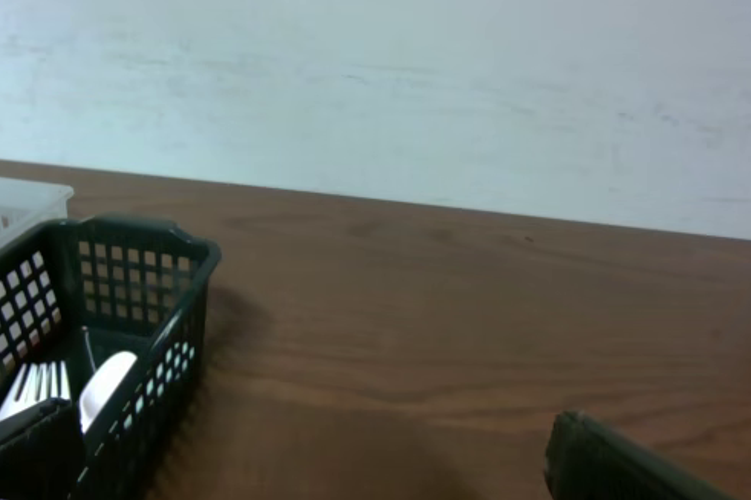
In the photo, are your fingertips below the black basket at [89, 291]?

yes

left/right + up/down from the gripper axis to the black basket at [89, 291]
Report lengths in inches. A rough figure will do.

6 to the left, then 4 down

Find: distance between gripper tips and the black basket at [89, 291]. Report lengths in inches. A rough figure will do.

12

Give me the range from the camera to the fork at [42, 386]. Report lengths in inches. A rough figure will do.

12

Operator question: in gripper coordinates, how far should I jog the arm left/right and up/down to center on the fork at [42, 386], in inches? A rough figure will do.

7 to the left, then 5 down

